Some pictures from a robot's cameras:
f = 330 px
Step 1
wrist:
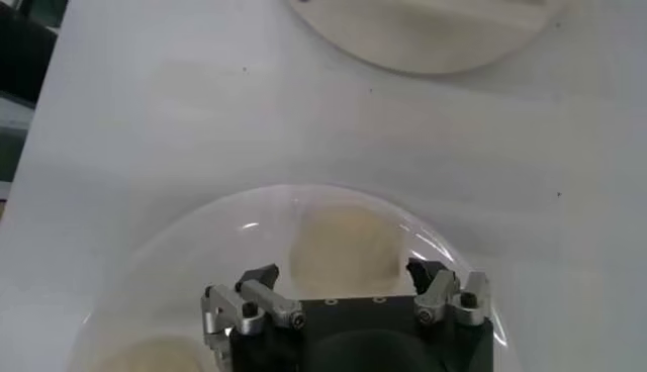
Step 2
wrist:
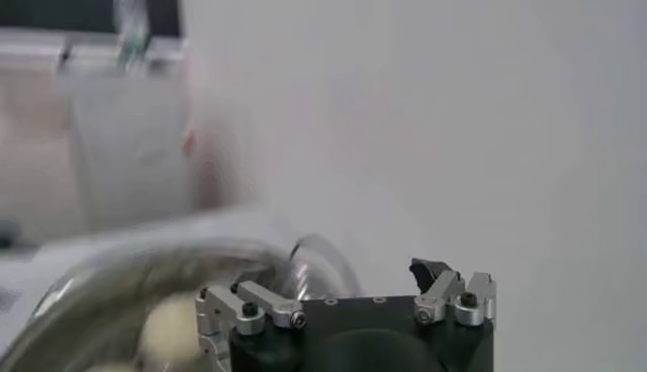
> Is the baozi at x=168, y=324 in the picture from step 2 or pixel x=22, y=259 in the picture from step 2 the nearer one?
baozi at x=168, y=324 in the picture from step 2
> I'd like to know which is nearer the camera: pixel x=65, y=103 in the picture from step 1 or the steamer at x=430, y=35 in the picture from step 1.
pixel x=65, y=103 in the picture from step 1
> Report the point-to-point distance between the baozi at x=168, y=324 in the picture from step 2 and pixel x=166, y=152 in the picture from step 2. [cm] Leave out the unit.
110.6
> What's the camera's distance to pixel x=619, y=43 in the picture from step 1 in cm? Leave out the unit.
33.4
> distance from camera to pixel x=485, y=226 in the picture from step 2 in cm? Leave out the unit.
36.6
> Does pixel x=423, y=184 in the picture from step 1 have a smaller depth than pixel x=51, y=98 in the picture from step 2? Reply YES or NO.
YES.
